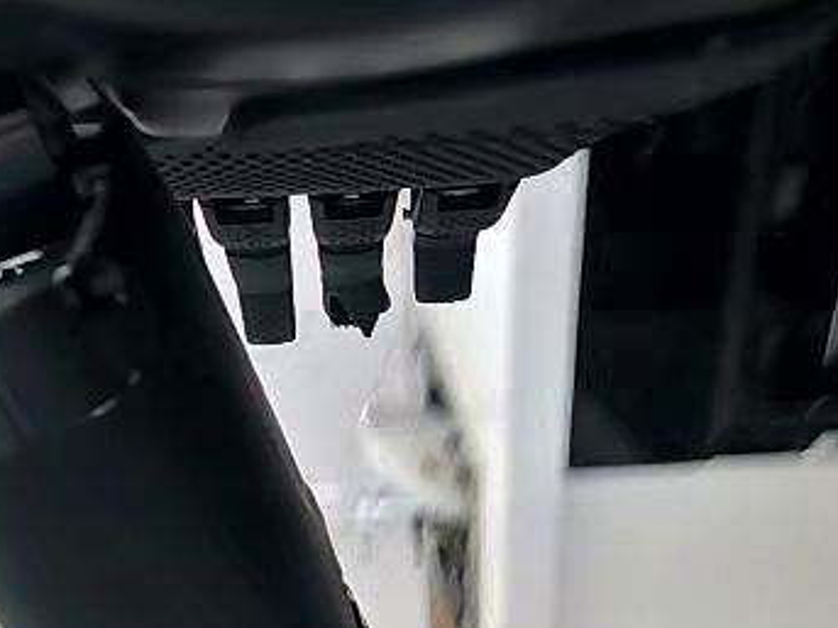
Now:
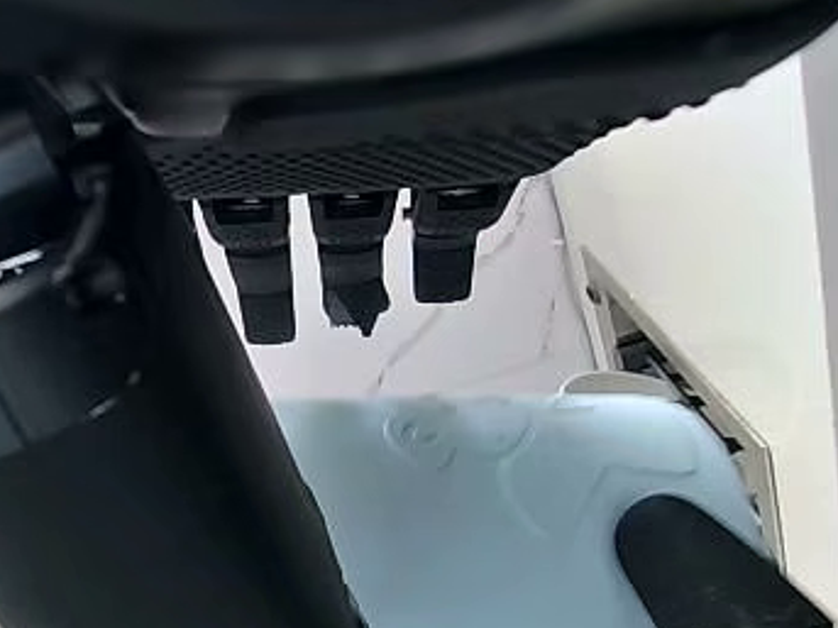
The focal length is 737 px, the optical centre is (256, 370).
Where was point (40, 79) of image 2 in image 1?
on the gripper
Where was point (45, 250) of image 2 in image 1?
on the gripper
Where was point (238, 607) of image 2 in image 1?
on the gripper
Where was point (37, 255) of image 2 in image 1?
on the gripper
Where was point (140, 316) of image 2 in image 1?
on the gripper
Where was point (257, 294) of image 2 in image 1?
on the gripper
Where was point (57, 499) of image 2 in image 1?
on the gripper
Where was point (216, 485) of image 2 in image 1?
on the gripper
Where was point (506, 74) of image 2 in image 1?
on the gripper
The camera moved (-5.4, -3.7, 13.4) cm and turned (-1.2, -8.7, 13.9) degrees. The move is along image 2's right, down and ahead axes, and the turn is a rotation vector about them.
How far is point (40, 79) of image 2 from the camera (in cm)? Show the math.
In image 1: it moves with the camera, so can't triangulate
Depth ≈ 5.8 cm
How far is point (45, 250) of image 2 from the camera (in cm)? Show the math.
In image 1: it moves with the camera, so can't triangulate
Depth ≈ 6.5 cm
